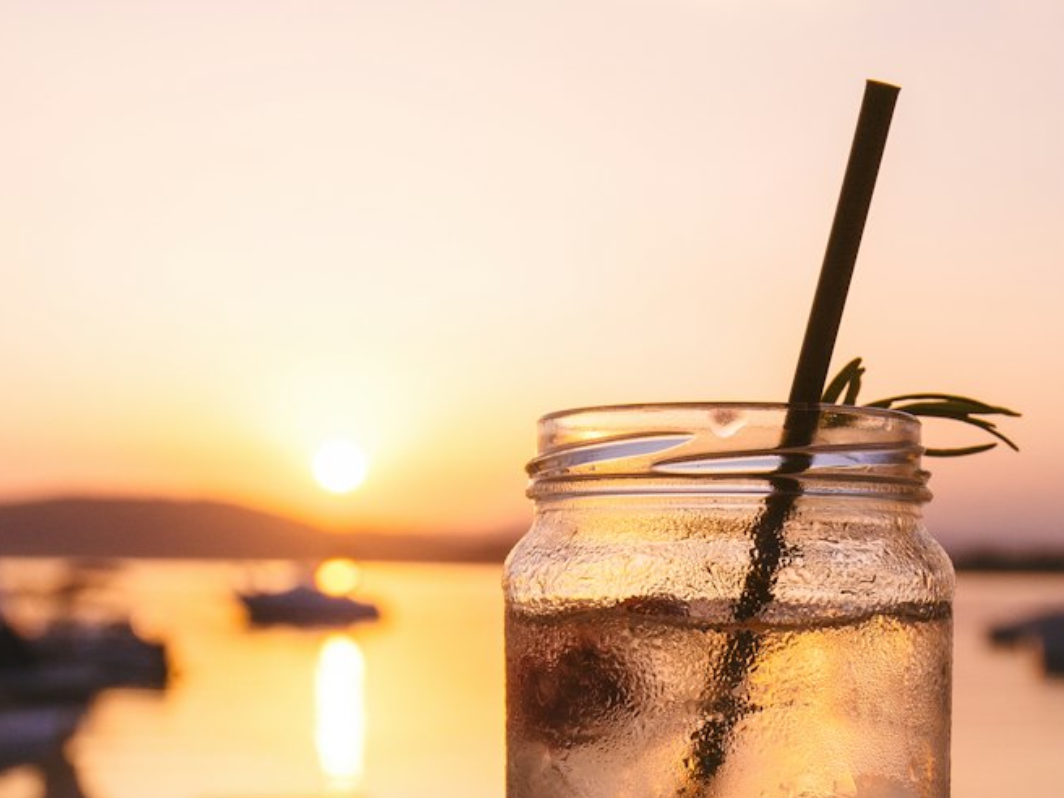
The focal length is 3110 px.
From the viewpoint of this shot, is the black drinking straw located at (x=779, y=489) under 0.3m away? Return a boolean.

false

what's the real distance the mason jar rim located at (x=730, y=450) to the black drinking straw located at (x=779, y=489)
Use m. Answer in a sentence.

A string stretched from the mason jar rim located at (x=730, y=450) to the black drinking straw located at (x=779, y=489) would measure 0.012m.

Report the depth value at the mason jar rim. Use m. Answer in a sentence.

From the viewpoint of this photo, the mason jar rim is 0.514m away.

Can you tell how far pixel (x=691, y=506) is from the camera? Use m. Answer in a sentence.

Pixel (x=691, y=506) lies at roughly 0.526m from the camera.

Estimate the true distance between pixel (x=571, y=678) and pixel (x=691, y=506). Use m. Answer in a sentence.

Measured in 3D, the distance from pixel (x=571, y=678) to pixel (x=691, y=506) is 0.038m.

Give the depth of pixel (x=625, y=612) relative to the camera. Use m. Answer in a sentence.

Seen from the camera, pixel (x=625, y=612) lies at a depth of 0.531m.

